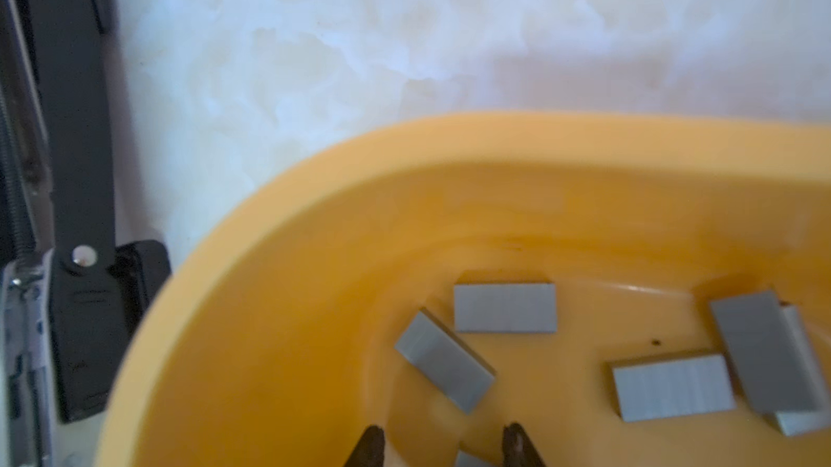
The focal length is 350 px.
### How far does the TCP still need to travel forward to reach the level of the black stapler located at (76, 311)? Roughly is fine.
roughly 2 centimeters

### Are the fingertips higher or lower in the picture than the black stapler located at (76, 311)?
lower

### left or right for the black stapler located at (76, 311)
left

